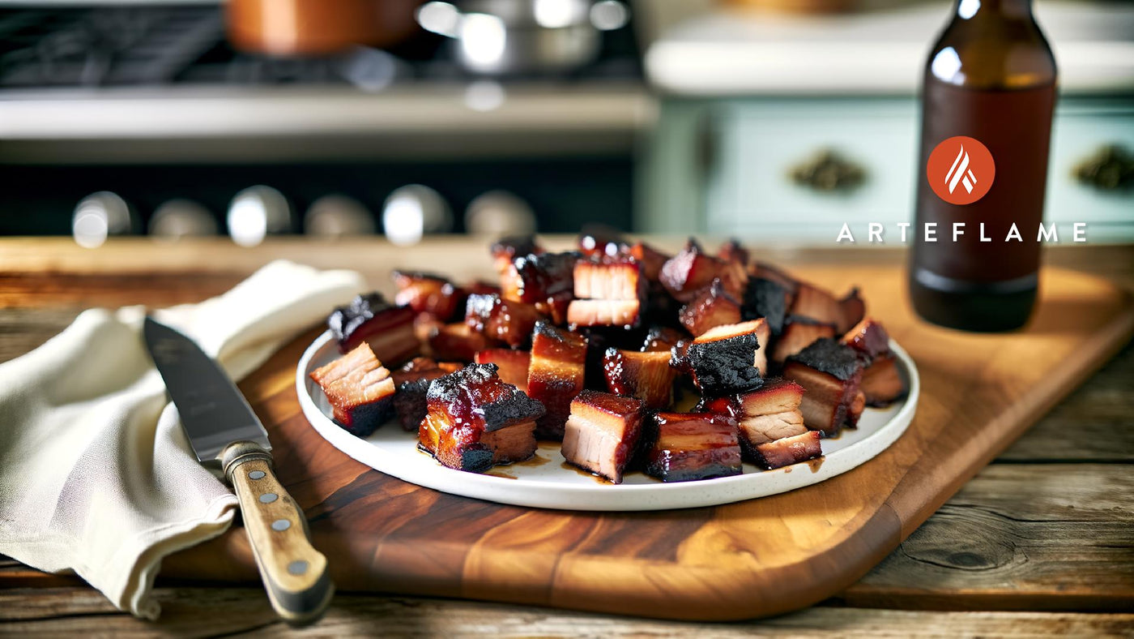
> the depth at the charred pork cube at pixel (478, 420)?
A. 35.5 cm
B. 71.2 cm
B.
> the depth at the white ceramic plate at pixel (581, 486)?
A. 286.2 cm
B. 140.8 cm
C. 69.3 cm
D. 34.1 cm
C.
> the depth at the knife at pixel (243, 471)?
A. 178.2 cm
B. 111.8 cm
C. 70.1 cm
C.
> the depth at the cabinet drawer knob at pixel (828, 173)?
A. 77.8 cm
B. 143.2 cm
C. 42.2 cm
B.
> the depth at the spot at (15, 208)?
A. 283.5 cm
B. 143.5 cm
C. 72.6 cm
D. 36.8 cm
B.
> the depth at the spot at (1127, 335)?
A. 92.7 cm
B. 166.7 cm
A.
